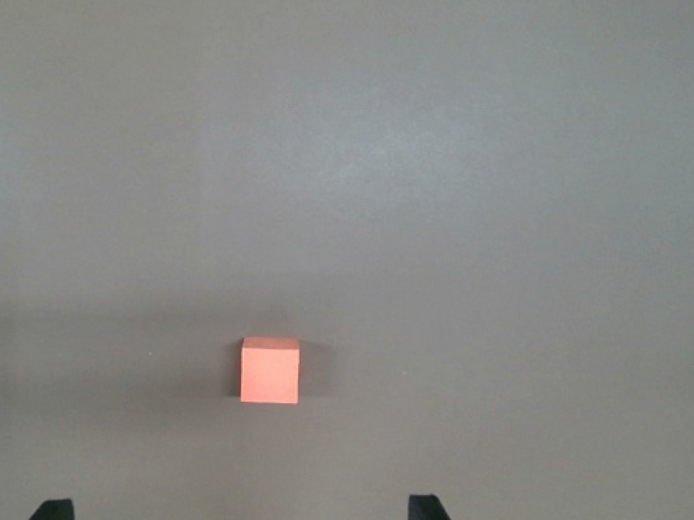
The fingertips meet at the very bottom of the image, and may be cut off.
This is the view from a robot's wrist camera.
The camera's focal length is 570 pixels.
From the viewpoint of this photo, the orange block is 23.8 inches away.
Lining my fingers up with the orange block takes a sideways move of 0.1 inches right.
